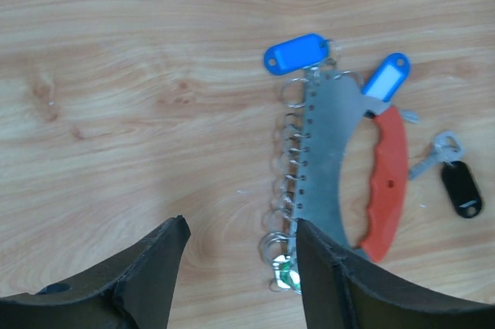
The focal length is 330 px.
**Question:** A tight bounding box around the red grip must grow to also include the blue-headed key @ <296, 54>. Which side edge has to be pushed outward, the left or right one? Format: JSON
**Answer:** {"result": "left"}

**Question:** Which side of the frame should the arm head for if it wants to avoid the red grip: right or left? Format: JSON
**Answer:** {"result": "left"}

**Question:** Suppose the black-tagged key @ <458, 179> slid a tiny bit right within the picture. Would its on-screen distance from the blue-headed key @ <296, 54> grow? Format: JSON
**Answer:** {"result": "yes"}

